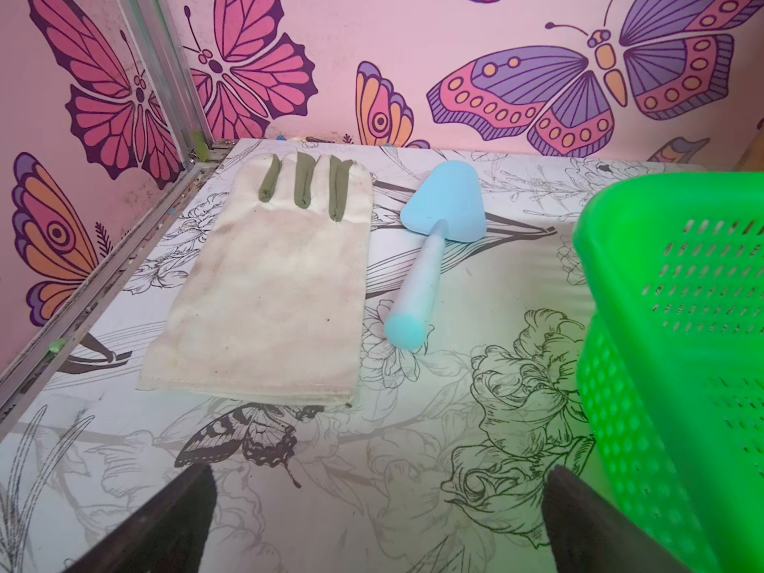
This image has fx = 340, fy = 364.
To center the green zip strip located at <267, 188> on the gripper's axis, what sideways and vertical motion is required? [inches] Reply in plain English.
The alignment correction needed for the green zip strip located at <267, 188> in the tool frame is 4.1 inches to the left and 1.1 inches up.

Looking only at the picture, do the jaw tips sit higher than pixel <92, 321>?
No.

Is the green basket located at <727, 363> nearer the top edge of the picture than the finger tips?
Yes.

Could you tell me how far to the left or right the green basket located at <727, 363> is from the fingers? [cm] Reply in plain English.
The lateral move that lines the hand up with the green basket located at <727, 363> is 21.5 centimetres to the right.

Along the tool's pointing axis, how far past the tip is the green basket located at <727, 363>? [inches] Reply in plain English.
Along the tool axis, the green basket located at <727, 363> sits beyond the tool tip by 4.1 inches.

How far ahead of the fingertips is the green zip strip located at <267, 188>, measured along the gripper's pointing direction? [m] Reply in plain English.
The approach-axis offset between the TCP and the green zip strip located at <267, 188> is 0.255 metres.

